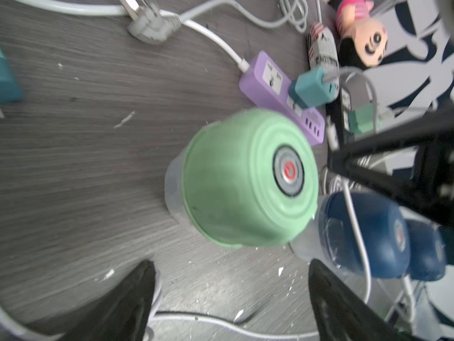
Lateral offset, tool tip to the grey round button?
=> right by 33 millimeters
Lateral offset, tool tip to the teal charger cube at [311, 93]?
=> right by 111 millimeters
In the wrist-mounted camera's picture, how far above or below the tool's aim does the teal charger cube at [311, 93] appear?
=> up by 53 millimeters
